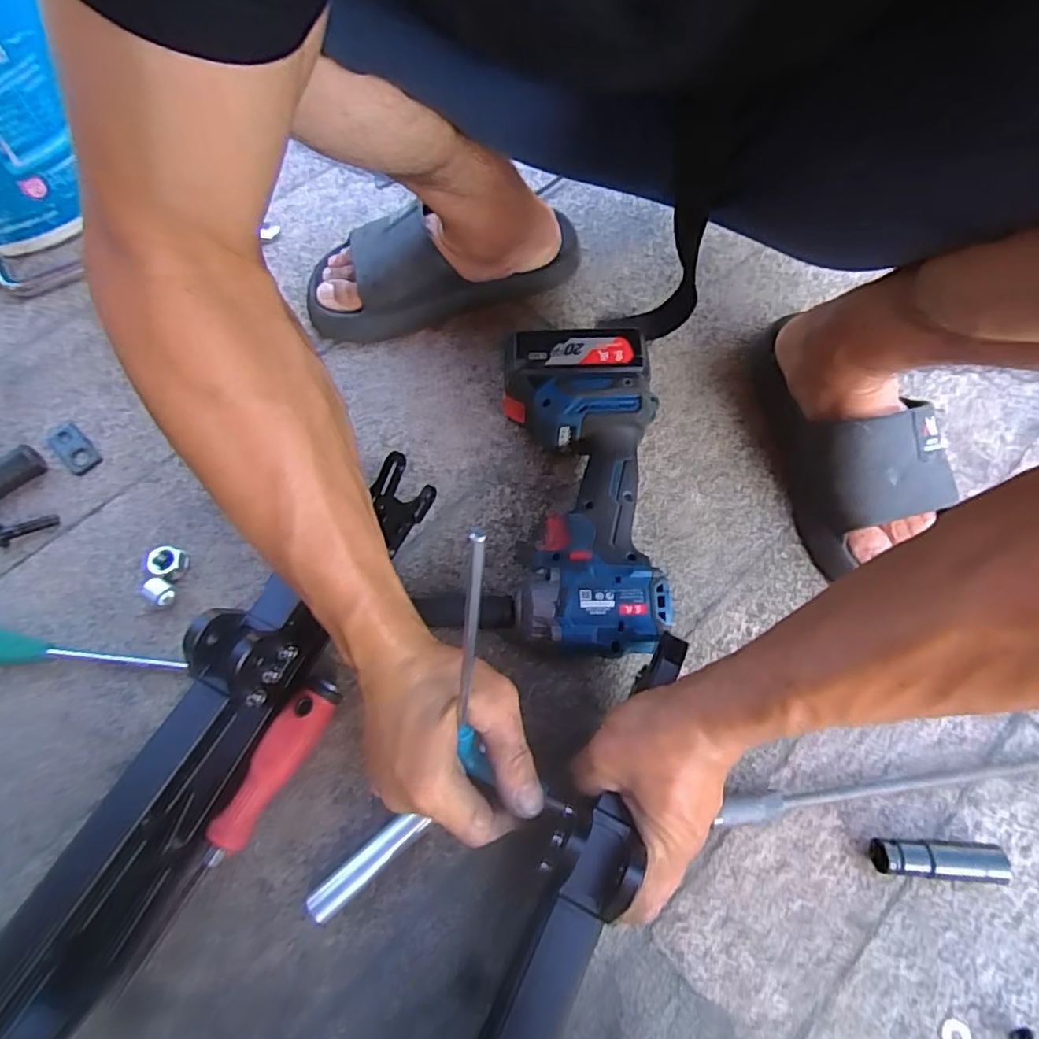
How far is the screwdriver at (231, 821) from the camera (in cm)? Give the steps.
Edge pixels: (328, 681), (120, 993)
Actual span across the view ≈ 24.3 cm
Apparent span = √((328 - 120)² + (993 - 681)²) = 375 px
Focal length ≈ 610 px
Depth = focal length · actual span / apparent span = 610 · 24.3 / 375 = 39.5 cm
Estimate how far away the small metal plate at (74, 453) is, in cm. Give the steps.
Edge pixels: (56, 429), (92, 470)
Actual span across the view ≈ 4.7 cm
Apparent span = √((92 - 56)² + (470 - 429)²) = 55 px
Depth = focal length · actual span / apparent span = 610 · 4.7 / 55 = 52.1 cm
